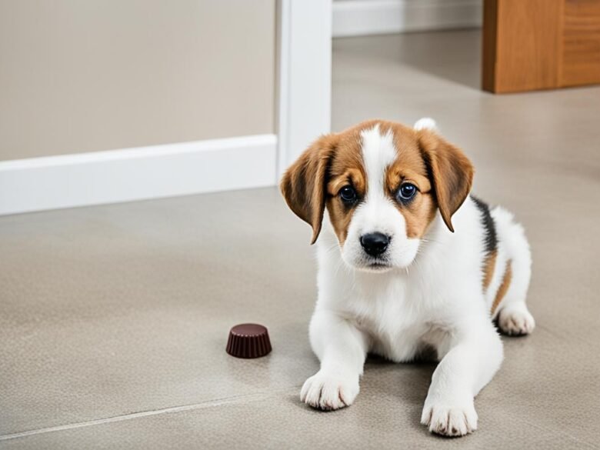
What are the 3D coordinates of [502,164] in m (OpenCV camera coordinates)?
(0.68, -0.20, 3.50)

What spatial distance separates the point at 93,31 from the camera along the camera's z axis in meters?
2.99

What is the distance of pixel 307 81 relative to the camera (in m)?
3.26

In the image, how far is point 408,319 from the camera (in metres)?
1.81

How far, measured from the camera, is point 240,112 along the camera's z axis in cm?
323

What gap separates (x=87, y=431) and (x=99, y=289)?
0.75 metres

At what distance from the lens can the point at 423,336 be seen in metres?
1.88

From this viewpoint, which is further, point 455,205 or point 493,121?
point 493,121

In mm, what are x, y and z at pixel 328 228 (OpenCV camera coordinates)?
(49, 7, 1822)

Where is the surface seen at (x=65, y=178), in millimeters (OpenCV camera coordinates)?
(-690, -138, 3028)

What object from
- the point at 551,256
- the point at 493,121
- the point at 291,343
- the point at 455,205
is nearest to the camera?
the point at 455,205

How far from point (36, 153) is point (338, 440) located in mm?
1677

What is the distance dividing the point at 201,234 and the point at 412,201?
119 centimetres

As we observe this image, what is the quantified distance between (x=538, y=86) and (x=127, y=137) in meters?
2.25

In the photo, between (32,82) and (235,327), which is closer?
(235,327)

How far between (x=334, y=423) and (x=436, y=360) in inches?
13.4

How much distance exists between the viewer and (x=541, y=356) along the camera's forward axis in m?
2.02

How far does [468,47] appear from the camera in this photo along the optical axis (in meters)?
5.76

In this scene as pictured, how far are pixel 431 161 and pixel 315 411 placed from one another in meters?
0.47

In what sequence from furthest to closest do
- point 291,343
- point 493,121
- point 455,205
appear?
point 493,121
point 291,343
point 455,205

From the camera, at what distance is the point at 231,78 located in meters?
3.19

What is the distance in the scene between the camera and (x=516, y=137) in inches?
152
